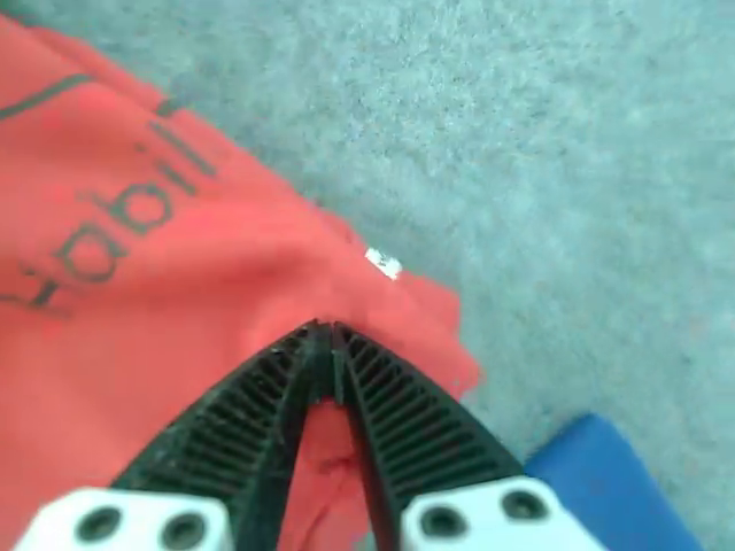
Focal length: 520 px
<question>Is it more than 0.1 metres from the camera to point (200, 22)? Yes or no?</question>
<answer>yes</answer>
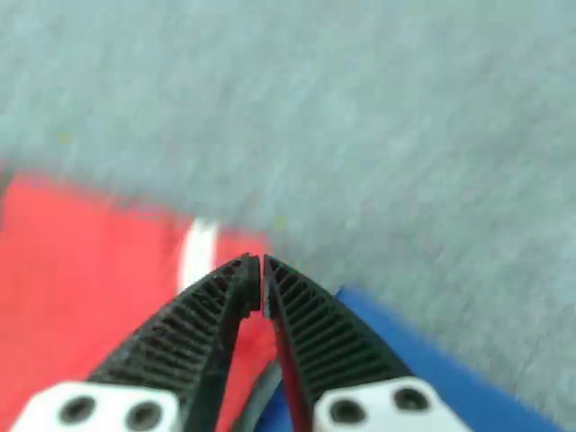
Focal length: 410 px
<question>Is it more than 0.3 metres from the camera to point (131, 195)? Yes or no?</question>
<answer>no</answer>
